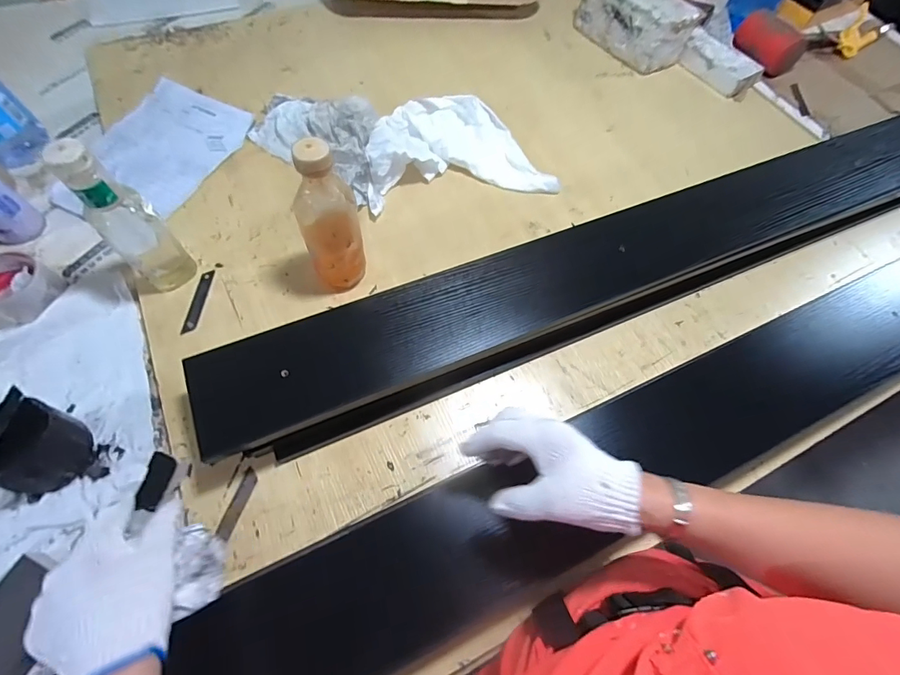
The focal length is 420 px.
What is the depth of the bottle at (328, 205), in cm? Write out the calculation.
Edge pixels: (299, 139), (353, 288)
Actual span ≈ 19.4 cm
Span in the image = sqrt((353 - 299)^2 + (288 - 139)^2) = 158 px
Distance from the camera = focal length * actual span / span in the image = 420 * 19.4 / 158 = 51.6 cm
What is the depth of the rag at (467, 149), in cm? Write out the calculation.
Edge pixels: (368, 199), (555, 177)
Actual span ≈ 31.2 cm
Span in the image = sqrt((555 - 368)^2 + (199 - 177)^2) = 188 px
Distance from the camera = focal length * actual span / span in the image = 420 * 31.2 / 188 = 69.7 cm
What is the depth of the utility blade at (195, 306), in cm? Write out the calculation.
Edge pixels: (209, 270), (187, 333)
Actual span ≈ 9.2 cm
Span in the image = sqrt((209 - 187)^2 + (333 - 270)^2) = 67 px
Distance from the camera = focal length * actual span / span in the image = 420 * 9.2 / 67 = 57.7 cm
